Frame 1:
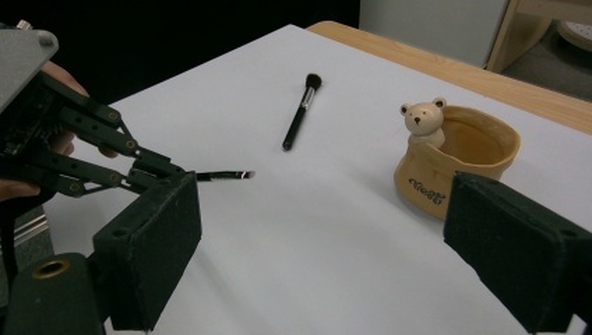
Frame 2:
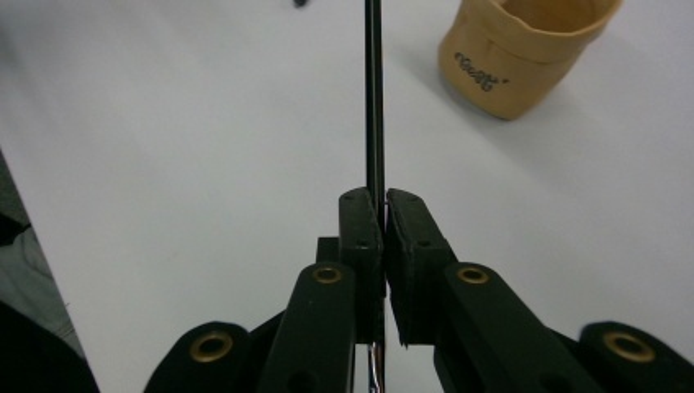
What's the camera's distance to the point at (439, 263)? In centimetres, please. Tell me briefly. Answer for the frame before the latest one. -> The depth is 24.7cm.
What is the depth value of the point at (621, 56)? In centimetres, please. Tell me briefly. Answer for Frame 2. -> Estimated at 25.7cm.
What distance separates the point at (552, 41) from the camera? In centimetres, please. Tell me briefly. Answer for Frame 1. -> It's roughly 159.1cm from the lens.
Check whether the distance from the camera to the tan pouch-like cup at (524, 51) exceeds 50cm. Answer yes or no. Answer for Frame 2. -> No
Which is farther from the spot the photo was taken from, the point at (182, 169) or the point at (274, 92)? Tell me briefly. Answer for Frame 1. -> the point at (274, 92)
